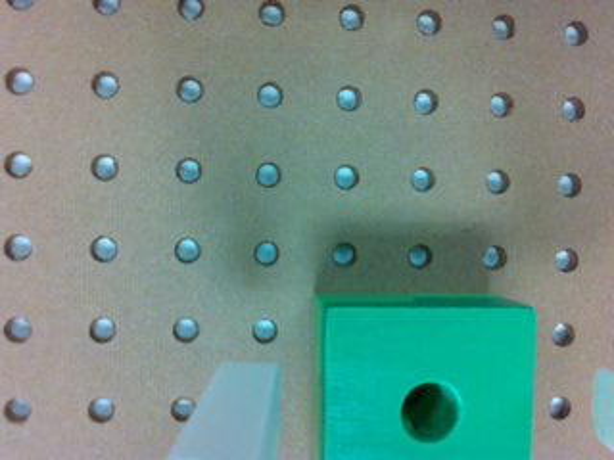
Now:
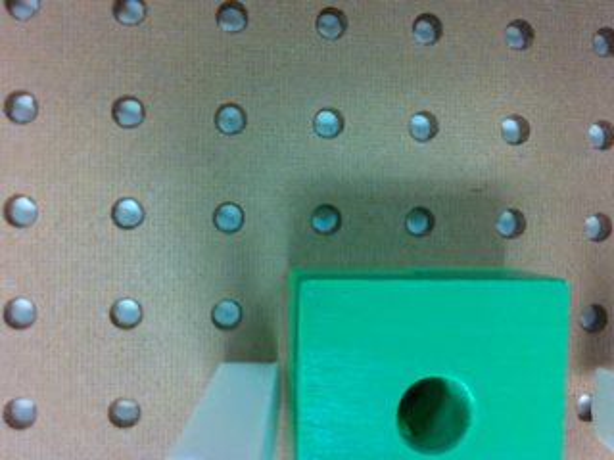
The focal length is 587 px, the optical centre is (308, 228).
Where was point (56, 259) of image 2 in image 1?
[131, 287]
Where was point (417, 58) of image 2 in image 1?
[418, 125]
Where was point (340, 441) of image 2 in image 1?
[357, 432]
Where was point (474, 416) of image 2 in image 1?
[462, 413]
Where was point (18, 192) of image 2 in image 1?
[102, 234]
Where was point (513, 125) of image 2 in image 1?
[496, 177]
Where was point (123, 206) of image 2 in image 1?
[184, 244]
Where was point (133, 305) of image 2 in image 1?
[191, 323]
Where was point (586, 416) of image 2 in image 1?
[558, 415]
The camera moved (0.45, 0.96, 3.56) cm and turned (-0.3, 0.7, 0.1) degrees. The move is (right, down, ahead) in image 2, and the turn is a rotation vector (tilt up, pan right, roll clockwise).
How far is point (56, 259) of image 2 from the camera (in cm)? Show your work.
Same point in image 1: (131, 287)
Lens distortion: small
Without the rotation = (131, 287) rotated by (0.3, -0.7, -0.1) degrees = (123, 284)
Disparity in x = 123 - 56 = 67 px
Pixels from centre = 123 - 308 = -185 px
Depth = (focal length × move right - pixels from centre × move ahead) / disparity = (587 × 0.45 - (-185) × 3.56) / 67 = (264.15 - (-658.6)) / 67 = 922.75 / 67 = 13.8 cm
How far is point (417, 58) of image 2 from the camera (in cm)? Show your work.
Same point in image 1: (418, 125)
Lens distortion: small
Without the rotation = (418, 125) rotated by (0.3, -0.7, -0.1) degrees = (411, 122)
Disparity in y = 122 - 58 = 64 px
Pixels from centre = 122 - 228 = -106 px
Depth = (focal length × move down - pixels from centre × move ahead) / disparity = (587 × 0.96 - (-106) × 3.56) / 64 = (563.52 - (-377.36)) / 64 = 940.88 / 64 = 14.7 cm
